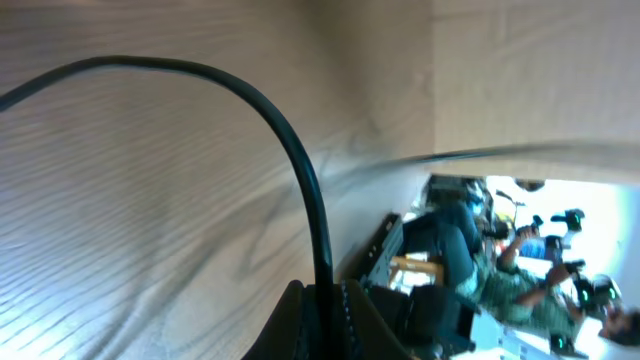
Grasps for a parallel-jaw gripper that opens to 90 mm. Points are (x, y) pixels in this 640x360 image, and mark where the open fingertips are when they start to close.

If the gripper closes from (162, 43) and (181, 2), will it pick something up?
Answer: No

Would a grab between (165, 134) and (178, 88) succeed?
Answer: No

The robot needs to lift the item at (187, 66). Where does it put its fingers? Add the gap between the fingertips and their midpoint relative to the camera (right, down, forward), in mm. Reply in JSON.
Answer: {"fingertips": [[170, 92], [186, 48]], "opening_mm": 33, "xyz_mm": [-97, -74, 218]}

